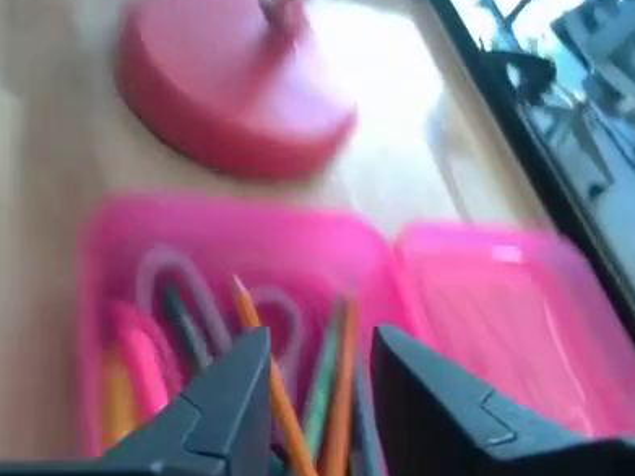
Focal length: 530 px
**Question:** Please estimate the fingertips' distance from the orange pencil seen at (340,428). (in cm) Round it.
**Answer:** 11 centimetres

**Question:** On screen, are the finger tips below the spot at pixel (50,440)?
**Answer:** no

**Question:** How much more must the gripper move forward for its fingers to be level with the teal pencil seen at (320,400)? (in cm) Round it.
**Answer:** 8 centimetres

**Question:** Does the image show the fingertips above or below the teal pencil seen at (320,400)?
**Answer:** above

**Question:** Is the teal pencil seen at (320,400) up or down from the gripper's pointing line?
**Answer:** down

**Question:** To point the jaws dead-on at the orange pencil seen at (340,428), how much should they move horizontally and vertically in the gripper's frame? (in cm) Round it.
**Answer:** 2 centimetres right; 8 centimetres down

